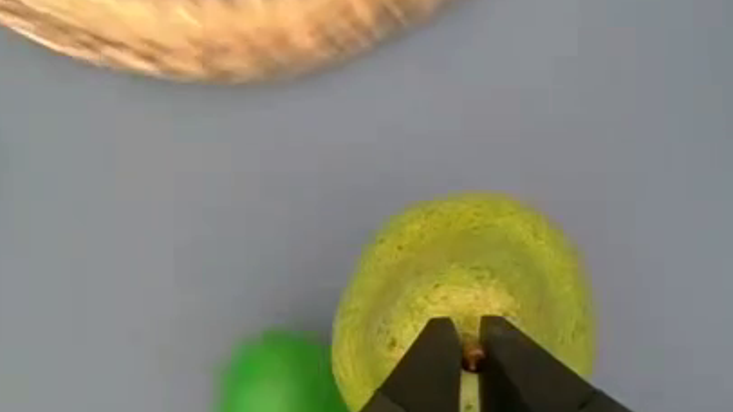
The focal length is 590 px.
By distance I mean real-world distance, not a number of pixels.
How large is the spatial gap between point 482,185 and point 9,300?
0.797 ft

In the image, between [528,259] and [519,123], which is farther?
[519,123]

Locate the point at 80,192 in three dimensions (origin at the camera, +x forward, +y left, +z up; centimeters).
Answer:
(29.7, 14.0, 0.6)

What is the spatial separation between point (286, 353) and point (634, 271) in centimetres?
16.0

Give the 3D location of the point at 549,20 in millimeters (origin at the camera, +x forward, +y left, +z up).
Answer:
(262, -83, 83)

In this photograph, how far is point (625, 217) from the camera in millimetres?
257

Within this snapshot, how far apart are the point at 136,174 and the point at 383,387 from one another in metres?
0.249

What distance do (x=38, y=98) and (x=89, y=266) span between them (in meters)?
0.086

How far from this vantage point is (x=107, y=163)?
29.5cm

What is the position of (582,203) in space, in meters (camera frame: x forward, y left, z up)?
(0.260, -0.099, 0.001)

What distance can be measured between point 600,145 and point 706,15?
73 millimetres

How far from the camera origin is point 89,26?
0.290 metres

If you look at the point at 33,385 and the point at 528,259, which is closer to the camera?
the point at 528,259

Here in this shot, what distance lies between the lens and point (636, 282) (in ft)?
0.841

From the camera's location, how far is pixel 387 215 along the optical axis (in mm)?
274

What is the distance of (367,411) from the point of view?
6.7 cm

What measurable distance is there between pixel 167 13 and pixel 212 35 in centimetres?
2.5

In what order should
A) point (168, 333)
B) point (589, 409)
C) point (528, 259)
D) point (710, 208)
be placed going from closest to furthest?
point (589, 409)
point (528, 259)
point (710, 208)
point (168, 333)

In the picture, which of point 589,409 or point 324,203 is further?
point 324,203

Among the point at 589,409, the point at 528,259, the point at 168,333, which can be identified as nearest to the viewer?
the point at 589,409

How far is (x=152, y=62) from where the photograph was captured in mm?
285

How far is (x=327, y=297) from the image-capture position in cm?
27.9

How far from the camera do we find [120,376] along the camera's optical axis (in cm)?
29.5
